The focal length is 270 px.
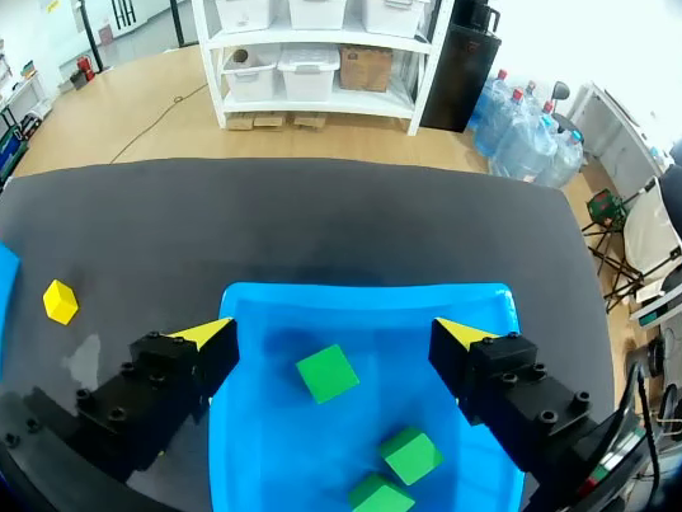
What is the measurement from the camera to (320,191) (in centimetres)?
25.8

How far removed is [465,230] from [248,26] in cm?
131.3

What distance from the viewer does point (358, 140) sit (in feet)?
4.428

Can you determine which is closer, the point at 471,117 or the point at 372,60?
the point at 372,60

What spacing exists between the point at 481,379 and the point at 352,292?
3.19 inches

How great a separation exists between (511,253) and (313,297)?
0.221 meters

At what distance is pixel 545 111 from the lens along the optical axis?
1017 mm

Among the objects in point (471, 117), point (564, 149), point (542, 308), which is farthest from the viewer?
point (471, 117)

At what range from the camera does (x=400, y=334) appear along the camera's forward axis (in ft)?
0.648

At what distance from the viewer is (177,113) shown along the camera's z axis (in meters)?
1.422

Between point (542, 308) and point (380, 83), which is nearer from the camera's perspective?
point (542, 308)

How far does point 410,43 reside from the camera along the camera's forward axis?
2.971ft

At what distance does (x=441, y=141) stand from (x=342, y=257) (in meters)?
1.464

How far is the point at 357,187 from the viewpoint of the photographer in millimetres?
264

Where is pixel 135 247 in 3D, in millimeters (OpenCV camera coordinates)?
(-210, -3, 216)

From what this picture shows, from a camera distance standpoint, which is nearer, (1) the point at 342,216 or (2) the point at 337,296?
(2) the point at 337,296

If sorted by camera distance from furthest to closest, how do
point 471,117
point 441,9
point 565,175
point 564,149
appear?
point 471,117, point 565,175, point 564,149, point 441,9

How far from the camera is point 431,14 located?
2.808 ft

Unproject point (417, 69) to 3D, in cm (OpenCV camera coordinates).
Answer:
(47.6, -114.9, 132.4)

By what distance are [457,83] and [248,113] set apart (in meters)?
1.203

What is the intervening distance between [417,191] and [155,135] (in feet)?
5.980

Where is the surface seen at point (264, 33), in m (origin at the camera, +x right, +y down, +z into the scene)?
(-0.351, -0.981, 0.857)

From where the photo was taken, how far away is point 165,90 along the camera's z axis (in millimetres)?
1564
